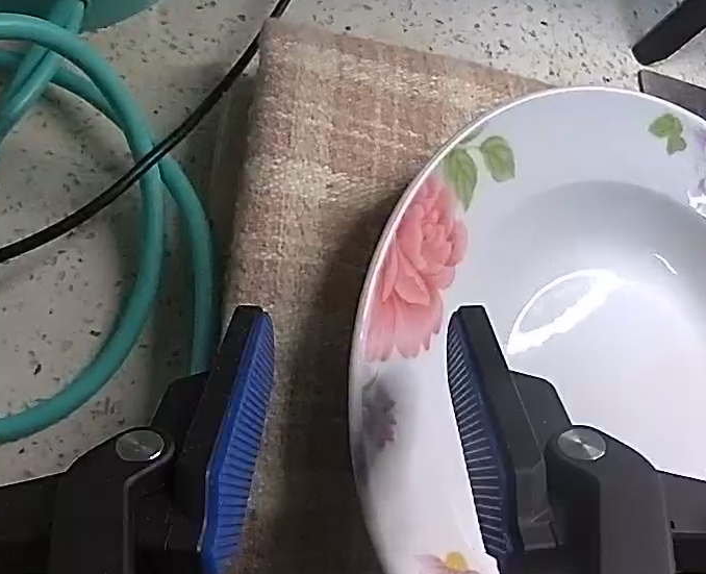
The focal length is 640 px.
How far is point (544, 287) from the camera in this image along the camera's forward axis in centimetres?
17.9

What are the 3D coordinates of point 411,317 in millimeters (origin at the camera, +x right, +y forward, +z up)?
(13, 146, -7)

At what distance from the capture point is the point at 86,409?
0.174 metres

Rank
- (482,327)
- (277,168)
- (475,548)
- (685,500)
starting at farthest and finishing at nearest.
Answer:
(277,168) > (475,548) > (482,327) > (685,500)

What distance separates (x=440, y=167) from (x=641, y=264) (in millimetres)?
84

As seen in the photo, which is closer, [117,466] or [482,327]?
[117,466]

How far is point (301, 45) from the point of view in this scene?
0.585 feet

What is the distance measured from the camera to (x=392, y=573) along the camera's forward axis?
120 millimetres

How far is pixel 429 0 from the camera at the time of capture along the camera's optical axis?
245 millimetres

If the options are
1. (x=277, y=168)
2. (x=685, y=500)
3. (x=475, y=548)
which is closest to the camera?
(x=685, y=500)

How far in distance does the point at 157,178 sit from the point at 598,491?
0.142m

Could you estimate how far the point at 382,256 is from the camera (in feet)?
0.454

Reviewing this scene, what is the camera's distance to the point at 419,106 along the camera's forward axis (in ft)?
0.620

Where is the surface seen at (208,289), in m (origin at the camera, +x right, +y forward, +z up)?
(-0.038, 0.169, -0.001)

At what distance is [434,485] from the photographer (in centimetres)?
14.2

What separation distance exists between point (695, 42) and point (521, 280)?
21.9 cm

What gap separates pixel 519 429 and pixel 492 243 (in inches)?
3.41

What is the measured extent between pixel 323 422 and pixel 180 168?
8.2cm

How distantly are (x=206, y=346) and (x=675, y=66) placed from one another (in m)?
0.262

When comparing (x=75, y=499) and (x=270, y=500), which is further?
(x=270, y=500)

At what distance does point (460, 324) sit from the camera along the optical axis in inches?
4.48

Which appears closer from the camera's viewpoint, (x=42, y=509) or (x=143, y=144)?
(x=42, y=509)

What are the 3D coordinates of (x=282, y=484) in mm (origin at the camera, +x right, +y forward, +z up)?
(-16, 146, -47)
